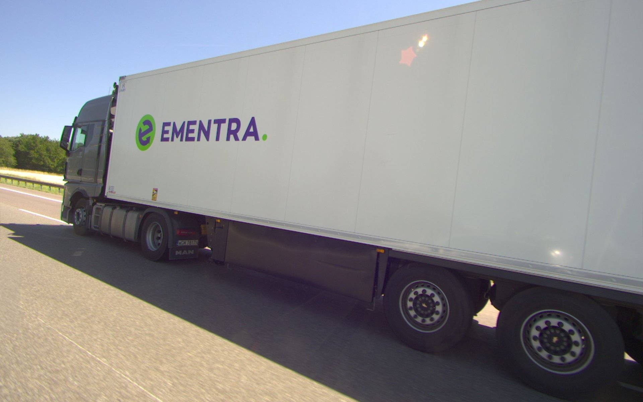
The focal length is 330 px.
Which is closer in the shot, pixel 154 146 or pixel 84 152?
pixel 154 146

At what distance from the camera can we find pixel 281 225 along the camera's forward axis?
198 inches

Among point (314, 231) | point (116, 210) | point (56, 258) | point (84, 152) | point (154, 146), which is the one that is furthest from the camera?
point (84, 152)

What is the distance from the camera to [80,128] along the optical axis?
8604 millimetres

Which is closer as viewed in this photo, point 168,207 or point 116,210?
point 168,207

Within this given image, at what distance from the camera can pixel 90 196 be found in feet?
28.1

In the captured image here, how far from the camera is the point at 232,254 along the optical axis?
7.20m

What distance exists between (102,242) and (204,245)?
13.2ft

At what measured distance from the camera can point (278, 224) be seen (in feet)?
16.6

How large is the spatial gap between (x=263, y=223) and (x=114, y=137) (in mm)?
5452

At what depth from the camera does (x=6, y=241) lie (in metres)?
7.07

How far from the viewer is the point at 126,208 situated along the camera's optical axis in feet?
25.2

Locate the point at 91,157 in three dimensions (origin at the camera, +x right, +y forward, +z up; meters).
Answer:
(-6.14, 8.74, 1.33)

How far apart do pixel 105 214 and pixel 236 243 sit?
12.8 ft

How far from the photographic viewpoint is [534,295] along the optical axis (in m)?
4.85

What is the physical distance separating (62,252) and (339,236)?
5.99 m

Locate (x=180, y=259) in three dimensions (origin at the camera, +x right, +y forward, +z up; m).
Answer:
(-2.78, 6.43, -0.93)

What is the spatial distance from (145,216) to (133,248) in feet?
4.85

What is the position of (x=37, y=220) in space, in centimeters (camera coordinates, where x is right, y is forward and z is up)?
(-939, 1088, -32)

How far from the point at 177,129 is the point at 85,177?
4.19 metres

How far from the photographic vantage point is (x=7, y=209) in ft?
42.5

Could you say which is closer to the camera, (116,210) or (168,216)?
(168,216)

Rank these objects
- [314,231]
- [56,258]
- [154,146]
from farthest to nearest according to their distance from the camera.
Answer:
1. [154,146]
2. [56,258]
3. [314,231]
